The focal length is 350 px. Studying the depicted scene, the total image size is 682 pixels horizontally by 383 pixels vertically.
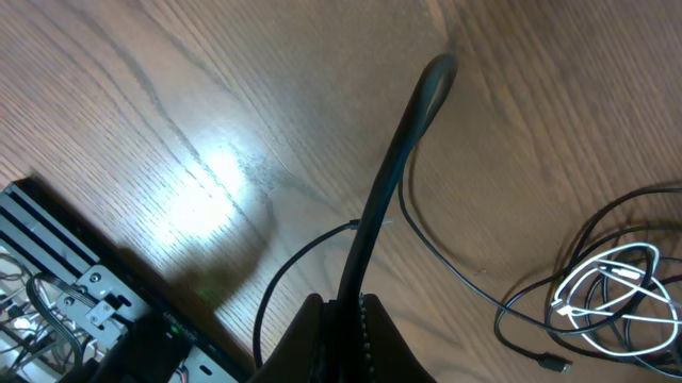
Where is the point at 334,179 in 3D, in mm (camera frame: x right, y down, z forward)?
(-9, -13, 345)

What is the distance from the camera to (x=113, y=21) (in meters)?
0.303

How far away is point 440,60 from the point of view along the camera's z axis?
0.318 m

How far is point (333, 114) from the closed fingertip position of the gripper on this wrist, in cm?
25.8

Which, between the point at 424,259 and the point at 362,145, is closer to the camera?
the point at 362,145

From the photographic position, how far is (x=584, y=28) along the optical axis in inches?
12.54

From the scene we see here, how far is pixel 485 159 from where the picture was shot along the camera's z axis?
1.134 feet

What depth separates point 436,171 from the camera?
34.7 centimetres

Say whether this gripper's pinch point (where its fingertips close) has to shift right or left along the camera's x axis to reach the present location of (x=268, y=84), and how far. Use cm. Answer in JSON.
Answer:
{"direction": "left", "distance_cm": 6.9}

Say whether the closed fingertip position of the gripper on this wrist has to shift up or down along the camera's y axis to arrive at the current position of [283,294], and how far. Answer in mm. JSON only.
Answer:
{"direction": "down", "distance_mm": 77}

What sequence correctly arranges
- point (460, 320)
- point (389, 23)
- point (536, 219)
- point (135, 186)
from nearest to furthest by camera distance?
point (389, 23) < point (135, 186) < point (536, 219) < point (460, 320)

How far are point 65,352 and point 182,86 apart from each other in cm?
27.8

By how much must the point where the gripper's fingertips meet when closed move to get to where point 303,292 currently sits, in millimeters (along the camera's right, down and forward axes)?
(-43, 75, 280)

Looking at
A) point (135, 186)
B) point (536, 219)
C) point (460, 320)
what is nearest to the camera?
point (135, 186)

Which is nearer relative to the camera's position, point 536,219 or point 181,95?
point 181,95

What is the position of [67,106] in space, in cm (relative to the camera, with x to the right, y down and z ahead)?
(-25.8, -8.0, 32.0)

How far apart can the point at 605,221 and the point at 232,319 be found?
0.418m

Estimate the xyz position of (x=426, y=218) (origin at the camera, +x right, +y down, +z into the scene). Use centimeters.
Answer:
(8.6, 2.7, 35.9)

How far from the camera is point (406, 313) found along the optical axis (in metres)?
0.386

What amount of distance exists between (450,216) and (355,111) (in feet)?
0.478

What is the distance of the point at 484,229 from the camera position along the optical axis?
14.34 inches

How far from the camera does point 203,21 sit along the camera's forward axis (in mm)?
306

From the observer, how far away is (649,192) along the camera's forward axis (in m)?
0.360

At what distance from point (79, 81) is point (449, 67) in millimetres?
341

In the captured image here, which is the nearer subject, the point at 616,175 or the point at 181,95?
the point at 181,95

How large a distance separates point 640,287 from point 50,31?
645 millimetres

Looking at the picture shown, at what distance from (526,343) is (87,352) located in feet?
1.537
